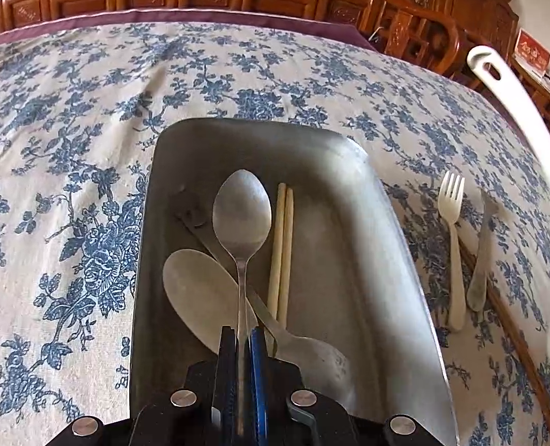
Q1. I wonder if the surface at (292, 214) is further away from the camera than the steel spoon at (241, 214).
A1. yes

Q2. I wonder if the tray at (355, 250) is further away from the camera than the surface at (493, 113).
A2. no

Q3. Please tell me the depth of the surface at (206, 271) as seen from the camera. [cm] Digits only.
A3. 14.2

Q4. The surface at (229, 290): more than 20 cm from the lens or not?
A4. no

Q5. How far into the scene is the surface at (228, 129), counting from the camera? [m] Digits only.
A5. 0.181

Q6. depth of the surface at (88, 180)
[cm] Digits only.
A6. 19.4

